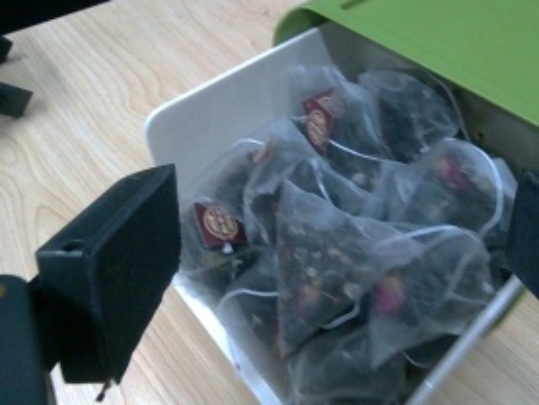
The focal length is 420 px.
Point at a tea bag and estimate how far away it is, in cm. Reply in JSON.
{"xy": [434, 293], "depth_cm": 13.3}
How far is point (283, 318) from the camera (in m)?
0.149
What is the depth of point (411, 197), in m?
0.155
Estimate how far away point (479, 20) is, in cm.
19.1
